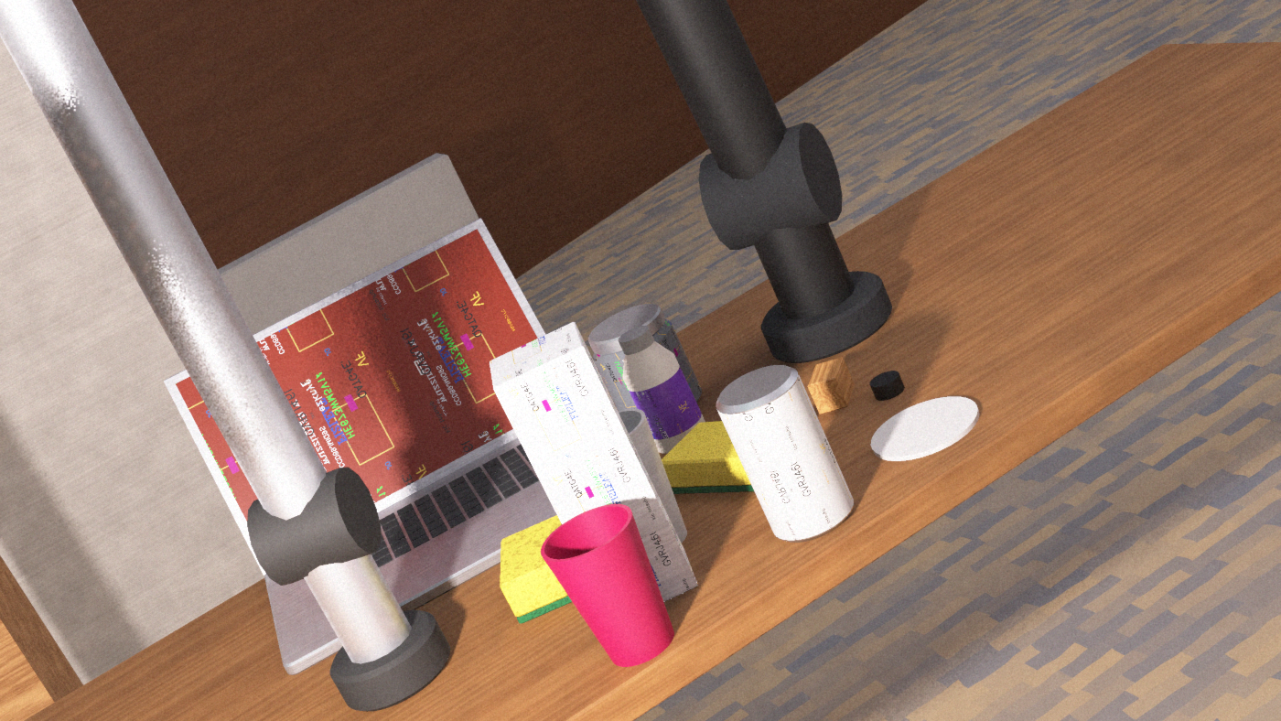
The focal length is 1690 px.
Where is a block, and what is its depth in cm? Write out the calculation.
Position in the image: (831, 385)
Edge pixels: (823, 362), (838, 408)
Apparent span = √((838 - 823)² + (408 - 362)²) = 48 px
True span ≈ 4.4 cm
Distance from the camera = focal length · true span / apparent span = 1690 · 4.4 / 48 = 154.9 cm
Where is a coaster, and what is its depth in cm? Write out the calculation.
Position in the image: (925, 428)
Edge pixels: (873, 449), (978, 407)
Apparent span = √((978 - 873)² + (449 - 407)²) = 113 px
True span ≈ 8.9 cm
Distance from the camera = focal length · true span / apparent span = 1690 · 8.9 / 113 = 133.1 cm
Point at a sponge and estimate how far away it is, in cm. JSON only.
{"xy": [530, 573], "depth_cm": 133.6}
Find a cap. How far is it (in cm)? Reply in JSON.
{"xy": [887, 385], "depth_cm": 143.2}
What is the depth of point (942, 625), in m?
2.24
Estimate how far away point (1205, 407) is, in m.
2.46
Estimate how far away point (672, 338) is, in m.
1.59
